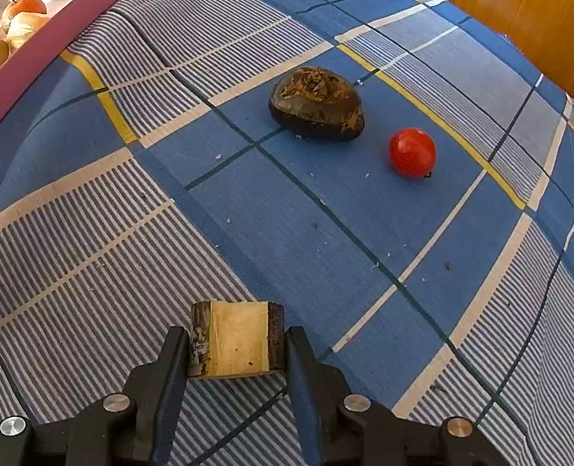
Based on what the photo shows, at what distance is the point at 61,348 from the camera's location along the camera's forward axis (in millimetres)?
114

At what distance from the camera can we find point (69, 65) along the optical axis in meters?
0.167

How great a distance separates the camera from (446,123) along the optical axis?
20.5 cm

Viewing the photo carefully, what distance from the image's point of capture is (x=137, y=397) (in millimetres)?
75

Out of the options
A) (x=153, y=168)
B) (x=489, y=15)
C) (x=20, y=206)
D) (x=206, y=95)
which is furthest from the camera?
(x=489, y=15)

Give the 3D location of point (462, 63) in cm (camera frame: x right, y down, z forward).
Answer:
(15.2, -14.0, 24.3)

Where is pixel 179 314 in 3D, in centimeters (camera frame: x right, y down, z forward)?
(-4.2, 3.3, 13.2)

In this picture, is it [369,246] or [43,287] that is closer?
[43,287]

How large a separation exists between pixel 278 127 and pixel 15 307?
0.156 meters

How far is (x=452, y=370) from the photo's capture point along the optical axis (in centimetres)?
13.9

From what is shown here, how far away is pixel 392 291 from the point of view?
0.151m

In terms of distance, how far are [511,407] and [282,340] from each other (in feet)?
0.421

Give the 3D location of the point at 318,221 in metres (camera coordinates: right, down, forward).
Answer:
(0.014, -0.005, 0.160)

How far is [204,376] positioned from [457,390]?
113mm

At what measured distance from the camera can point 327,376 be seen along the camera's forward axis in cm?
9.2

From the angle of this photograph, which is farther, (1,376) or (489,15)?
(489,15)

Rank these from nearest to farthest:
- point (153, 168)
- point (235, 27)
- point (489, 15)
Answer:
1. point (153, 168)
2. point (235, 27)
3. point (489, 15)

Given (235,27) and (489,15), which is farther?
(489,15)

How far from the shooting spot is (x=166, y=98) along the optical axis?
180 millimetres

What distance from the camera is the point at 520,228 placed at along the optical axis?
180mm

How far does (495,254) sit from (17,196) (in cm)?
24.1

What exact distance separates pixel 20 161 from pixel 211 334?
0.413 feet

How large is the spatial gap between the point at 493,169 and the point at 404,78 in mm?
86
